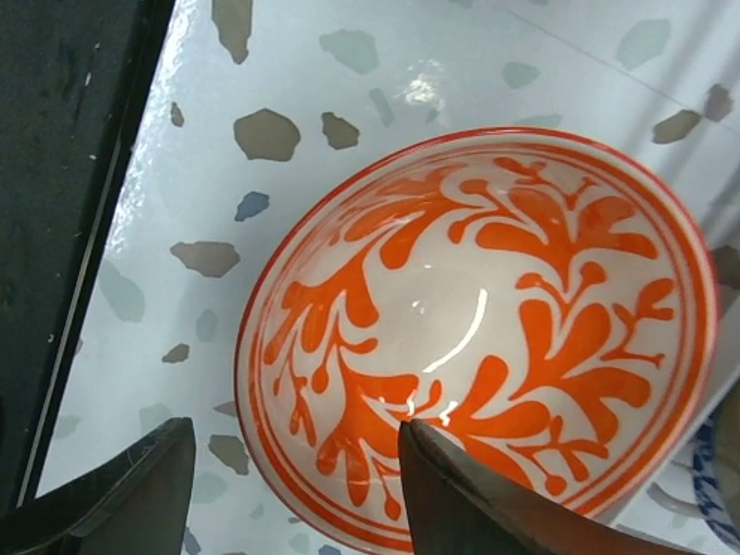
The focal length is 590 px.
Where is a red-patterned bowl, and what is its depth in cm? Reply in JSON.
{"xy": [504, 286], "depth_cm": 17.5}
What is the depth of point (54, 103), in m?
0.161
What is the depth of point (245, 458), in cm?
21.9
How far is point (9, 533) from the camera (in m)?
0.076
